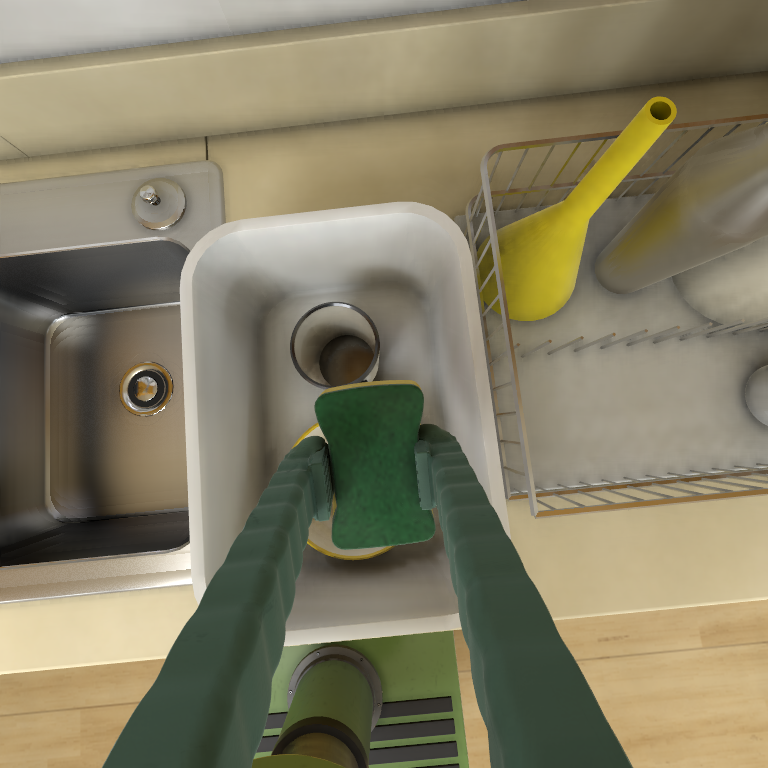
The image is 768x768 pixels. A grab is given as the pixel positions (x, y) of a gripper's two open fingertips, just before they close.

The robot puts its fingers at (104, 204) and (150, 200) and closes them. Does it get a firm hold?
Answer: No

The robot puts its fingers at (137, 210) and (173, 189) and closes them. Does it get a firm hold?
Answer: Yes

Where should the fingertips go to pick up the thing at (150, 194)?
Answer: [[143, 212], [167, 188]]

